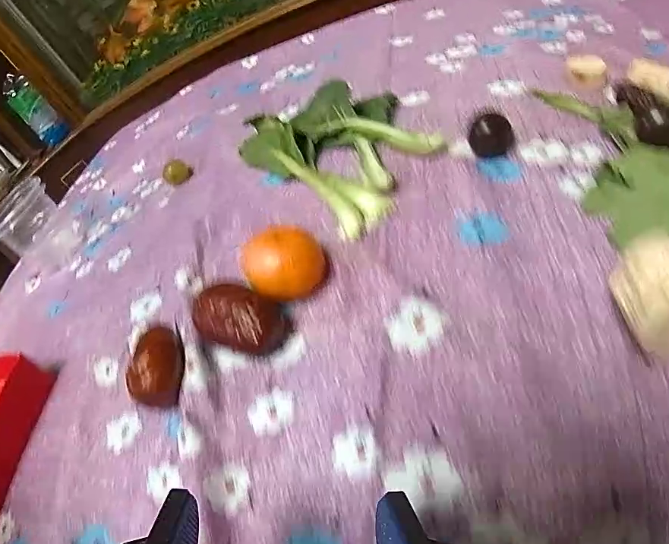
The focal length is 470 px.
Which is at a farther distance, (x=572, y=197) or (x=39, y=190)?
(x=39, y=190)

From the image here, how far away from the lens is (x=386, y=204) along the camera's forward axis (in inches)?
9.48

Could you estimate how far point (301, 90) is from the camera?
438mm

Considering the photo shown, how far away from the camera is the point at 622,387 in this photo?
0.429 feet

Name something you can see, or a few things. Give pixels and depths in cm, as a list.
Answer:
- small green fruit (178, 172): 39.2 cm
- dark round fruit (490, 135): 23.3 cm
- leafy bok choy (326, 117): 31.8 cm
- sixth orange (284, 260): 20.4 cm

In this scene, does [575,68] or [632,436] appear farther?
[575,68]

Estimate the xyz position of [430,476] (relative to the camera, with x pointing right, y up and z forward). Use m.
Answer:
(0.032, -0.063, 0.137)

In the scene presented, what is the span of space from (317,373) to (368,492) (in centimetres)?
5.8

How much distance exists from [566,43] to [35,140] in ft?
5.334

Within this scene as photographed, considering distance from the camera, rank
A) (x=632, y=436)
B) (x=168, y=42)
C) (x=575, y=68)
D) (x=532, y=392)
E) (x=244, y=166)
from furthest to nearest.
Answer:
(x=168, y=42) > (x=244, y=166) > (x=575, y=68) > (x=532, y=392) > (x=632, y=436)

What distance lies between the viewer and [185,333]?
0.752 feet

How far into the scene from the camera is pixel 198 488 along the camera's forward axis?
0.166 metres

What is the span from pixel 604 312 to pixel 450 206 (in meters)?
0.094

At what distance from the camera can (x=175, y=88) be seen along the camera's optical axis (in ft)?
4.137

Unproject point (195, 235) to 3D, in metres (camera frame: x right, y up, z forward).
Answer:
(-0.094, 0.027, 0.312)

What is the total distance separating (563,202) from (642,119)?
0.071 meters

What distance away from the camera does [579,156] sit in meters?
0.218

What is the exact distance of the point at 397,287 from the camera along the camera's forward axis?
19.9cm
